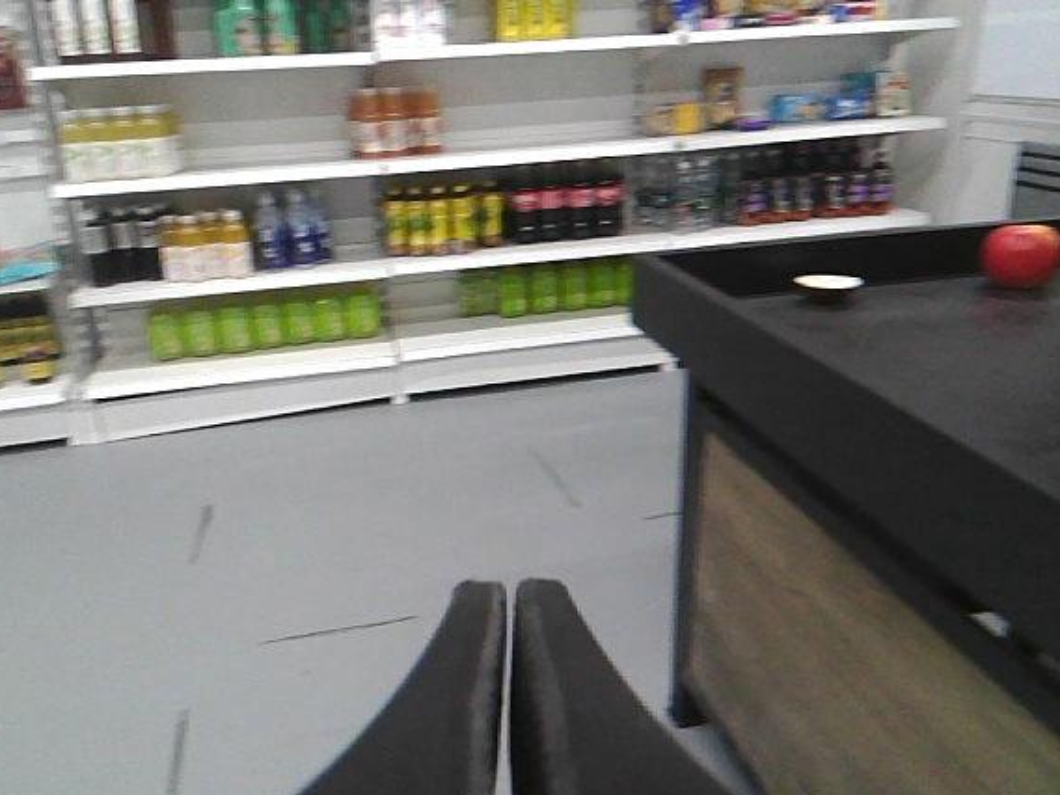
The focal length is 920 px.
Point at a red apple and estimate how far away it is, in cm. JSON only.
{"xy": [1023, 256], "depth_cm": 121.6}
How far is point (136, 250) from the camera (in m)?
2.705
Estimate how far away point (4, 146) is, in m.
2.734
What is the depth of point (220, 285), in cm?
268.4
